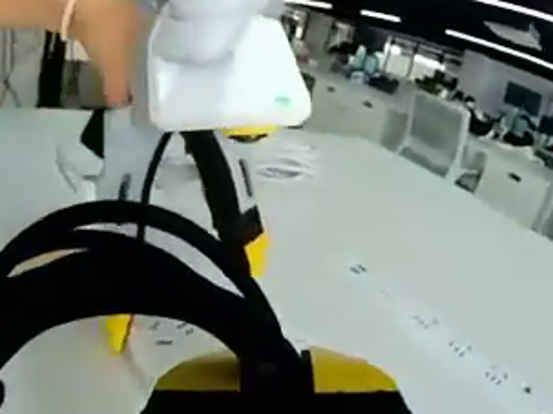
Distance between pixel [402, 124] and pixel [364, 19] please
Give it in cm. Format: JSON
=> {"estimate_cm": 318.8}
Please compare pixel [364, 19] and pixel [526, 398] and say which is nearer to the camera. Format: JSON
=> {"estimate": "pixel [526, 398]"}
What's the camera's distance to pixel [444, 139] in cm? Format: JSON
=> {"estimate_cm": 210.8}
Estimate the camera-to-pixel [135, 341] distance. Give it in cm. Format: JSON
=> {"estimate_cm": 19.7}
